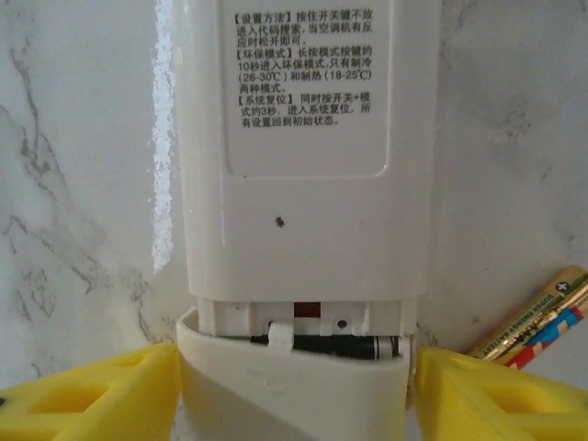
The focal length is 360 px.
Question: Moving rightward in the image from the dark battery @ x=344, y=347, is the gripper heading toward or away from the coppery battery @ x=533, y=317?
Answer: Toward.

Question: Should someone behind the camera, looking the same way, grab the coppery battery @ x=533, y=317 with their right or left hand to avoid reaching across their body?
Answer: Right.

